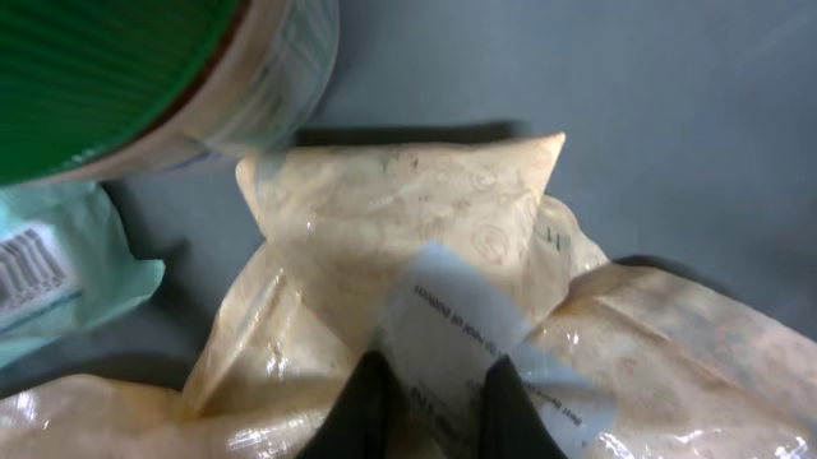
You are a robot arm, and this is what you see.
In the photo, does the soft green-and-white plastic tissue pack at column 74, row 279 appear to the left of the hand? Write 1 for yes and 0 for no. 1
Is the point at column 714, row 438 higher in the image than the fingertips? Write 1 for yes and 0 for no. 0.
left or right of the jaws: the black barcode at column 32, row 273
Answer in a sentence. The side of the gripper that the black barcode at column 32, row 273 is on is the left.
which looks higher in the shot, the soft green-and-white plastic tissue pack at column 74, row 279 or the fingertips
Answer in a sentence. The soft green-and-white plastic tissue pack at column 74, row 279 is higher in the shot.
